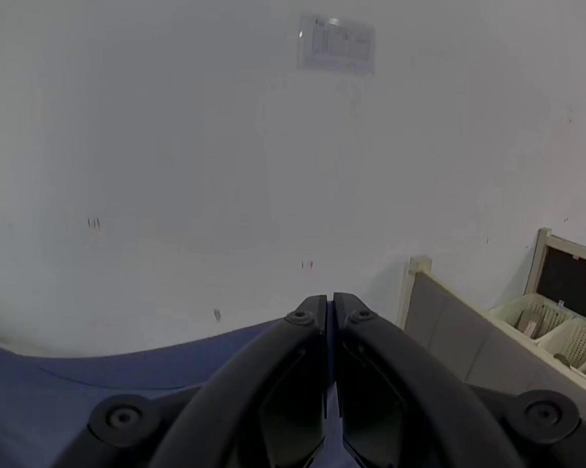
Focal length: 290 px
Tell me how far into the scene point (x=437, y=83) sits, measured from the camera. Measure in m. 0.754 m.
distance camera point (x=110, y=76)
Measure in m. 0.590 m.
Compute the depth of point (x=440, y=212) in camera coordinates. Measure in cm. 90.4 cm.
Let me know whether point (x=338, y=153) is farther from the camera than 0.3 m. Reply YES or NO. YES.
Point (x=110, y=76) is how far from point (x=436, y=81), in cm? 95.9 cm.
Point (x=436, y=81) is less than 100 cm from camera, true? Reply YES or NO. YES.
